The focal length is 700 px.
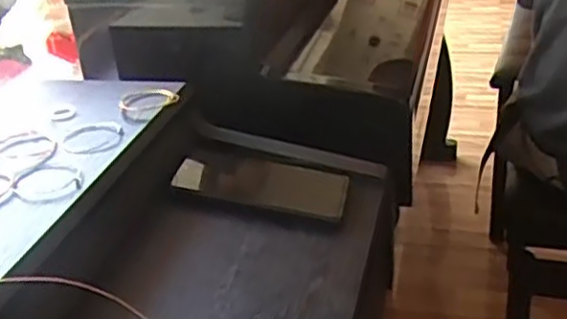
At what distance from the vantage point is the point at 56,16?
1001 mm

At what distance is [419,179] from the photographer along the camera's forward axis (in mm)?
2465

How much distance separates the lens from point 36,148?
0.60 meters

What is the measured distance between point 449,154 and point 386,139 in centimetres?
192.2

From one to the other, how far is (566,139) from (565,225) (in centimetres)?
21.3

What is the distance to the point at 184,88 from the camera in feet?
2.38

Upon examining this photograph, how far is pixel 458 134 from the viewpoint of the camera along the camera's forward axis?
287.3cm

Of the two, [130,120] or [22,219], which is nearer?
[22,219]

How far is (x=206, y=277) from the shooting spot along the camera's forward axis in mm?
545

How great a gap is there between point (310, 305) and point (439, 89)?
2293 mm

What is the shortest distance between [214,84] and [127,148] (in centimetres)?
24.4

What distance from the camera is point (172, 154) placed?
679 mm

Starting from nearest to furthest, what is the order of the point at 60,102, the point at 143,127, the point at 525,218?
the point at 143,127 → the point at 60,102 → the point at 525,218

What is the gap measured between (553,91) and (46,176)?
29.59 inches

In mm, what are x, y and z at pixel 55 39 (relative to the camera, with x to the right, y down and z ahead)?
(-329, -172, 998)

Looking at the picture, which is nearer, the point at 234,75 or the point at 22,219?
the point at 22,219

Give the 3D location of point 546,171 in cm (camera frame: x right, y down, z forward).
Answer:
(42.4, 2.0, 114.2)

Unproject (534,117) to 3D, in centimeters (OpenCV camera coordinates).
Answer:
(39.1, -6.6, 110.1)

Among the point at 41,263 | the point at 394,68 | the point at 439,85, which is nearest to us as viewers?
the point at 41,263

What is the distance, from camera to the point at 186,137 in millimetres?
704

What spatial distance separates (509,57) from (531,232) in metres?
1.11

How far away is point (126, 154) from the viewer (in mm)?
623
